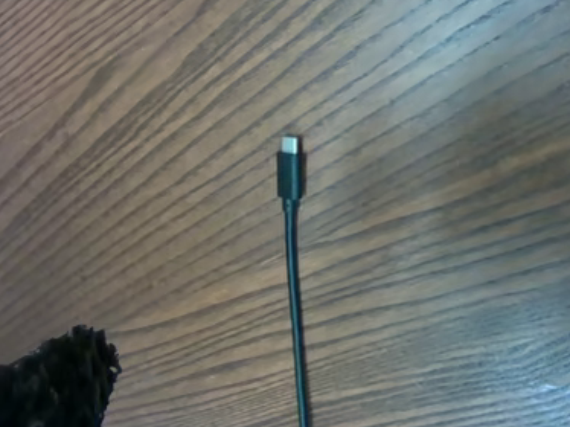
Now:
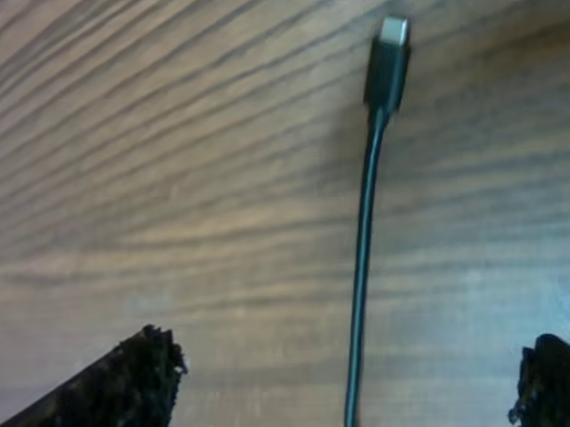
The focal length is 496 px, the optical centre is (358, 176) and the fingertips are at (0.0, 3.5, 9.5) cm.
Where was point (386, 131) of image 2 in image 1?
[298, 215]
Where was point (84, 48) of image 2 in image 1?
[89, 181]
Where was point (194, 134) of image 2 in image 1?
[166, 236]
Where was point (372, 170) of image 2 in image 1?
[291, 242]
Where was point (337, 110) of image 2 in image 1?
[265, 204]
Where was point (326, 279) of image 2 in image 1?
[274, 339]
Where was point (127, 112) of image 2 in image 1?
[119, 225]
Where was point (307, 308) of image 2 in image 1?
[263, 368]
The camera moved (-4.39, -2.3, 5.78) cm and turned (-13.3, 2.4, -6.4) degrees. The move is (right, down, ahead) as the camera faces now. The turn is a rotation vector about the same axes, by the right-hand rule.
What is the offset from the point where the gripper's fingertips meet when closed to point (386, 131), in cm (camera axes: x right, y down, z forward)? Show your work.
Same point in image 1: (298, 215)
Lens distortion: small
With the camera's turn undone = (298, 215) rotated by (13.3, -2.4, 6.4) degrees = (278, 91)
Parallax in x = 278 - 386 = -108 px
Pixels from centre = 278 - 358 = -80 px
Depth = (focal length × move right - pixels from centre × move ahead) / parallax = (496 × (-4.39) - (-80) × 5.78) / (-108) = (-2177.44 - (-462.4)) / (-108) = -1715.04 / (-108) = 15.9 cm
Right of the camera = (x - centre x) × depth / focal length = (386 - 358) × 15.9 / 496 = 0.9 cm
Down from the camera = (y - centre y) × depth / focal length = (131 - 176) × 15.9 / 496 = -1.4 cm
From the fingertips = (right, down, depth) - fingertips = (0.9, -1.4, 15.9) - (0.0, 3.5, 9.5) = (0.9, -4.9, 6.4) cm
Between the fingers? no
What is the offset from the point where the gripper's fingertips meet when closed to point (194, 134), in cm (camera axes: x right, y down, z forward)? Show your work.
Same point in image 1: (166, 236)
Lens distortion: small
With the camera's turn undone = (166, 236) rotated by (13.3, -2.4, 6.4) degrees = (142, 97)
Parallax in x = 142 - 194 = -52 px
Pixels from centre = 142 - 358 = -216 px
Depth = (focal length × move right - pixels from centre × move ahead) / parallax = (496 × (-4.39) - (-216) × 5.78) / (-52) = (-2177.44 - (-1248.48)) / (-52) = -928.96 / (-52) = 17.9 cm
Right of the camera = (x - centre x) × depth / focal length = (194 - 358) × 17.9 / 496 = -5.9 cm
Down from the camera = (y - centre y) × depth / focal length = (134 - 176) × 17.9 / 496 = -1.5 cm
From the fingertips = (right, down, depth) - fingertips = (-5.9, -1.5, 17.9) - (0.0, 3.5, 9.5) = (-5.9, -5.0, 8.4) cm
Between the fingers? no
